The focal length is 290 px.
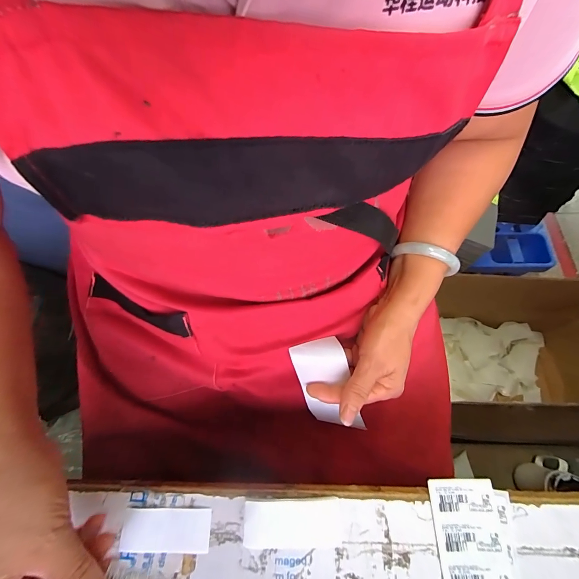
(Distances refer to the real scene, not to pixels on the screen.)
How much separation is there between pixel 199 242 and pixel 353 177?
112 millimetres

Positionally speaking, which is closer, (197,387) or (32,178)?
(32,178)

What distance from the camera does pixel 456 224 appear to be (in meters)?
0.293

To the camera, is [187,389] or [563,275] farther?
[563,275]

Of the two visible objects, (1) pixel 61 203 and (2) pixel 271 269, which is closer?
(1) pixel 61 203

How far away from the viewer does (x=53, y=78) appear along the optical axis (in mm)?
115

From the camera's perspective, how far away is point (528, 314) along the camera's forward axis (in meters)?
0.936

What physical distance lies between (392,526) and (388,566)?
27 millimetres

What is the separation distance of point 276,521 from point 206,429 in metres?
0.139

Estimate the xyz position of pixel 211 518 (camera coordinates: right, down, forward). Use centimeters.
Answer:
(-6.6, 19.4, 24.7)

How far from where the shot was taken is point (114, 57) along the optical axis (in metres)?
0.116

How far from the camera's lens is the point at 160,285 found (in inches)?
9.43

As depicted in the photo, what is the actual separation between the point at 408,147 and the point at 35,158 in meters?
0.195

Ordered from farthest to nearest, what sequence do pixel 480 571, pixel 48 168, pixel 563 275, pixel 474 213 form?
pixel 563 275 > pixel 474 213 > pixel 480 571 > pixel 48 168

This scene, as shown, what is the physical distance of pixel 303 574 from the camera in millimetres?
231

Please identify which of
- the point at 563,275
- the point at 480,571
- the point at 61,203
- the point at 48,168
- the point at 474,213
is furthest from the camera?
the point at 563,275

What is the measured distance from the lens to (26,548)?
0.175m

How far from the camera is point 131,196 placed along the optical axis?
149 millimetres

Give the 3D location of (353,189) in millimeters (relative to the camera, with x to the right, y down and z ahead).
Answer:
(41, -65, 189)

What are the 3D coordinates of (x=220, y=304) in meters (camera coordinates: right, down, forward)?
(-0.057, 0.012, 0.241)

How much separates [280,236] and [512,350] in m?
1.084

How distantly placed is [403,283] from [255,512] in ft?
0.797

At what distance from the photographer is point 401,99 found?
151mm
